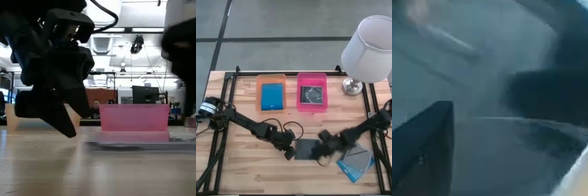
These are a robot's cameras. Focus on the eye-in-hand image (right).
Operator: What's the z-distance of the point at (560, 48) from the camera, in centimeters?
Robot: ~12.2 cm
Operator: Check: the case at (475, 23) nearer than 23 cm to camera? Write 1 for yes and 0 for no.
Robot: 1
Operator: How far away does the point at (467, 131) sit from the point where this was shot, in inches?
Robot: ~5.5 in
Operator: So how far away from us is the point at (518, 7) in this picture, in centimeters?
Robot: ~12.7 cm
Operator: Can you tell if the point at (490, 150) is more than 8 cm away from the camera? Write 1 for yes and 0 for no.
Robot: 1
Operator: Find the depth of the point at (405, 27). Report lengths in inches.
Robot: ~5.7 in
